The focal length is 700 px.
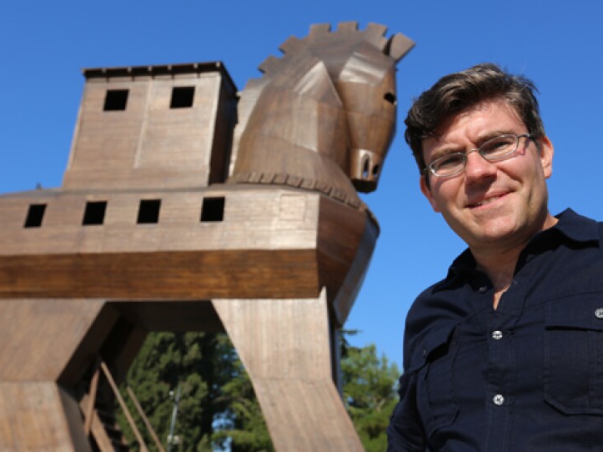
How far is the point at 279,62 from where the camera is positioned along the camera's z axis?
11864mm

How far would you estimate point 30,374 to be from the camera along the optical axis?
31.1 feet

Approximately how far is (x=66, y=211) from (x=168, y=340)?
15.2 meters

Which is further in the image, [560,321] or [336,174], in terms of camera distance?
[336,174]

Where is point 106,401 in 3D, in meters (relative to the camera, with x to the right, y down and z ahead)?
(-3.13, 2.81, 11.16)

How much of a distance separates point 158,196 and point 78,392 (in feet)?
10.1

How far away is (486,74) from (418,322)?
77 cm

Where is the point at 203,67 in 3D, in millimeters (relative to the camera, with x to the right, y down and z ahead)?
(-1581, -2560, 11299)

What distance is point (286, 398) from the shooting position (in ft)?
28.8

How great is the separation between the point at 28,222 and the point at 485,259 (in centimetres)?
973

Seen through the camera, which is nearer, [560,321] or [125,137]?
[560,321]

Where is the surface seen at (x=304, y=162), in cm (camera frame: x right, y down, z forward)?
(5, -93, 1021)

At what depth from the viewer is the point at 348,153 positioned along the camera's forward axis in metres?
10.9

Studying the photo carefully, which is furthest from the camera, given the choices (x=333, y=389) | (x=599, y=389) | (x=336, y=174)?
(x=336, y=174)

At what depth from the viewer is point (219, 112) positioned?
1115 centimetres

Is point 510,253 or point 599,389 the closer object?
point 599,389

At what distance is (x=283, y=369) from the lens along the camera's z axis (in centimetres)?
895

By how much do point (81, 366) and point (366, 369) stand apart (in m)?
17.0

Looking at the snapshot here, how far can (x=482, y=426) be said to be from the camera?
172 cm

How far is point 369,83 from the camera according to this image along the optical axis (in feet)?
36.2

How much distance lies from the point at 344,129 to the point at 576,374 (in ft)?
31.0

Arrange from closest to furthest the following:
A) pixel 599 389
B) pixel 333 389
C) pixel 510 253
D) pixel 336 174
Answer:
pixel 599 389, pixel 510 253, pixel 333 389, pixel 336 174

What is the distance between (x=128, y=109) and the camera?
439 inches
